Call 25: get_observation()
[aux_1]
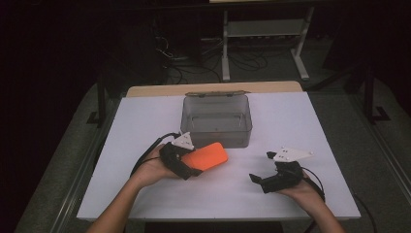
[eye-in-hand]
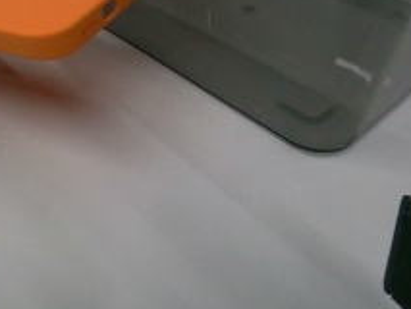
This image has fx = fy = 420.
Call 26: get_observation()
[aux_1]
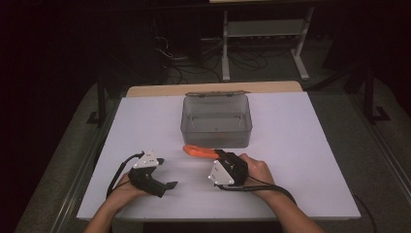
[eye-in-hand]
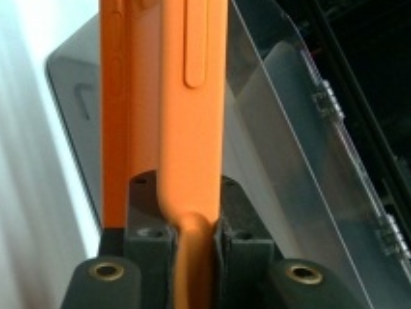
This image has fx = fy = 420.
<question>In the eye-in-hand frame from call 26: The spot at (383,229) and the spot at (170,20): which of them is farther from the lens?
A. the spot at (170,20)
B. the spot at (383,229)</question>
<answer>B</answer>
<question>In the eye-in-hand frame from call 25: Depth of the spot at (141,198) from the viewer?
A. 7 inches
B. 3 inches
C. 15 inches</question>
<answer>A</answer>
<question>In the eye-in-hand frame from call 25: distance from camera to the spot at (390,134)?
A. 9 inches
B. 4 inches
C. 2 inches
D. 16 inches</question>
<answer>A</answer>
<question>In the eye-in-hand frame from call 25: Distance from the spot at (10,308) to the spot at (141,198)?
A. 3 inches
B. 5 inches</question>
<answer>A</answer>
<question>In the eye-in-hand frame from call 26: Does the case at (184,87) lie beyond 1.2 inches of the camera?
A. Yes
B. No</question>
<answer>A</answer>
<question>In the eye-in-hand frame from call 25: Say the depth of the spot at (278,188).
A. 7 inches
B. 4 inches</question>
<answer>A</answer>
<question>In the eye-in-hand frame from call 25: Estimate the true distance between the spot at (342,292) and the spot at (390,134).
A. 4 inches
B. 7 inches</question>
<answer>A</answer>
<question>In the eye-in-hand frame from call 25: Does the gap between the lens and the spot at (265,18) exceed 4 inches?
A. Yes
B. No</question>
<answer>A</answer>
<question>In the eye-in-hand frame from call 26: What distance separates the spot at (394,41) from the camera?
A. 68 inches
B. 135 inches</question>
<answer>A</answer>
